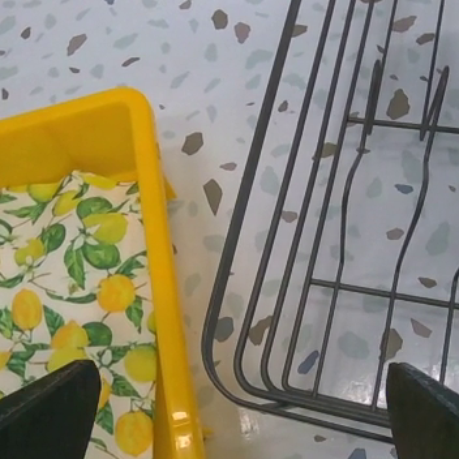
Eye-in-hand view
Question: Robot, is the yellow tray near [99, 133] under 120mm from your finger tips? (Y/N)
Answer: N

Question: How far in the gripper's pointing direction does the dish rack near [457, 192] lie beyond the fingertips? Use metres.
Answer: 0.169m

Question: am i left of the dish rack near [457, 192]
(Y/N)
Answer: Y

